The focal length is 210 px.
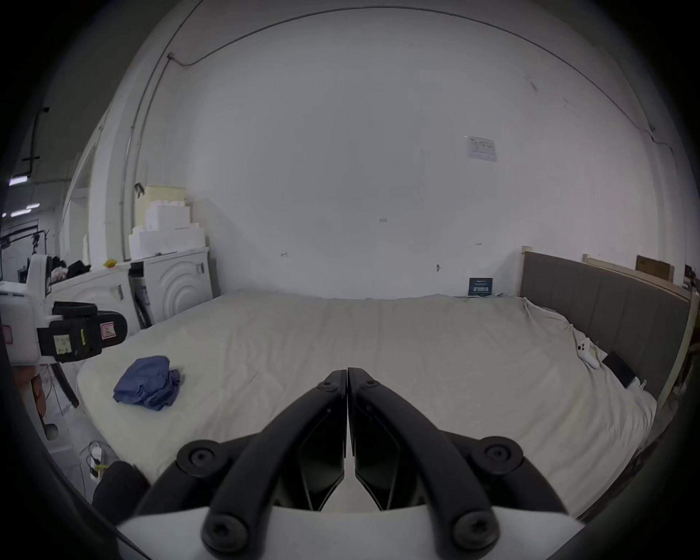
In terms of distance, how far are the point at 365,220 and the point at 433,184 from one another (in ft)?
1.574

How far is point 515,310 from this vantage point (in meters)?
0.838

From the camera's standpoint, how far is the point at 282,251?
1.333 meters

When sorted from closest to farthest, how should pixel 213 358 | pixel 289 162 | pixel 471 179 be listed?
pixel 213 358, pixel 471 179, pixel 289 162

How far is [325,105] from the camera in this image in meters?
1.070

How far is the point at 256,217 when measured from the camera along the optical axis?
1311 millimetres

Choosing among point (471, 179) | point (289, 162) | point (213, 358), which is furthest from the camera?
point (289, 162)

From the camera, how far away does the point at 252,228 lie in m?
1.331

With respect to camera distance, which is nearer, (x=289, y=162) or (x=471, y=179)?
(x=471, y=179)

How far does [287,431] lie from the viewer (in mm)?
54

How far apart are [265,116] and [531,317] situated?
2.053m

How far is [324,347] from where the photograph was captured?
0.682 m

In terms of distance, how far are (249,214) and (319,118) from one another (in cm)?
82.2

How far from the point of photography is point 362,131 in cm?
109.2

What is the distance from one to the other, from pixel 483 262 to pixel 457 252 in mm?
203

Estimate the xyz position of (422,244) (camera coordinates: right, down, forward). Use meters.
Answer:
(0.438, -0.217, 1.202)

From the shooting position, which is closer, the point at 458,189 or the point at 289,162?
the point at 458,189

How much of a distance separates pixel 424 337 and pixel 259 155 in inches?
59.31

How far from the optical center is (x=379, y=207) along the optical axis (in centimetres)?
119.2

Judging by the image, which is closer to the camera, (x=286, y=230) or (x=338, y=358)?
(x=338, y=358)

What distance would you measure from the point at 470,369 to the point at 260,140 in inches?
68.77

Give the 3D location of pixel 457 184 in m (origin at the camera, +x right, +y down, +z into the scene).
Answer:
(0.660, -0.593, 1.089)

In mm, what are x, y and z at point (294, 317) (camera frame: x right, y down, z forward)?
(-262, 171, 942)
